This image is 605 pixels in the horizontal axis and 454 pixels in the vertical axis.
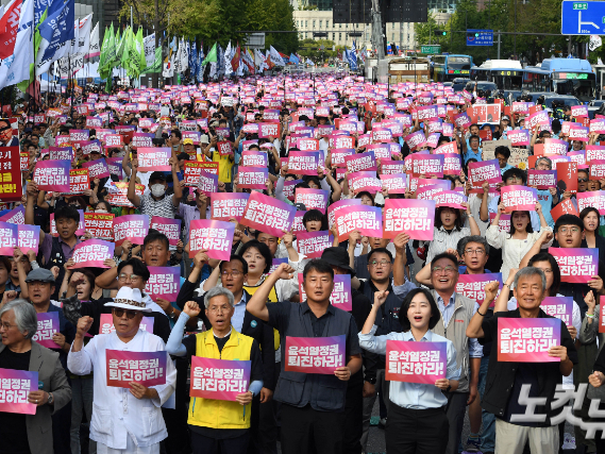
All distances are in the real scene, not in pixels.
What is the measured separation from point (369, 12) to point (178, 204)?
60089 mm

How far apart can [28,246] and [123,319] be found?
2.65 metres

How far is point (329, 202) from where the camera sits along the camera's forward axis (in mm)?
12228

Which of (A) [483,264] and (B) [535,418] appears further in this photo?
(A) [483,264]

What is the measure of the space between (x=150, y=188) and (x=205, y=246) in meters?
3.66

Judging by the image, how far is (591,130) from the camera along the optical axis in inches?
688

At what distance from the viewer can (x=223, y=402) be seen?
5705mm

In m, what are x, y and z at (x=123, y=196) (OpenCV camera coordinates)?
(-2.02, -0.35, 10.99)

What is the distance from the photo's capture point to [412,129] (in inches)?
829

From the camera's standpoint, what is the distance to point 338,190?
11729 millimetres

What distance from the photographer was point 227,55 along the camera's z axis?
56.9 m

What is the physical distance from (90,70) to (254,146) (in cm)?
3615

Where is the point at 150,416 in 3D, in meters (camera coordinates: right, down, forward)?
(-0.88, 1.10, 5.64)

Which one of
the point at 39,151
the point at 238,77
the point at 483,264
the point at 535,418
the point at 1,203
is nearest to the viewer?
the point at 535,418

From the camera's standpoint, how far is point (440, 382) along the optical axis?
555cm

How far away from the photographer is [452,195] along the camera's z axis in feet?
30.6

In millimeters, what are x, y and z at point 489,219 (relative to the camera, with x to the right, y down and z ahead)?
(2048, -81, 10651)

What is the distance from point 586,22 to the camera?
3918 cm

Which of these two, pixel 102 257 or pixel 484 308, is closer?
pixel 484 308

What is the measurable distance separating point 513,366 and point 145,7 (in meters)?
58.6

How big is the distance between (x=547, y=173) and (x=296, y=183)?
117 inches

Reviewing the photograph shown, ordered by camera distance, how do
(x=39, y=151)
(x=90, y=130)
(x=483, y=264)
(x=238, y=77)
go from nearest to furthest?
(x=483, y=264), (x=39, y=151), (x=90, y=130), (x=238, y=77)

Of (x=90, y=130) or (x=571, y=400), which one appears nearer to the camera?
(x=571, y=400)
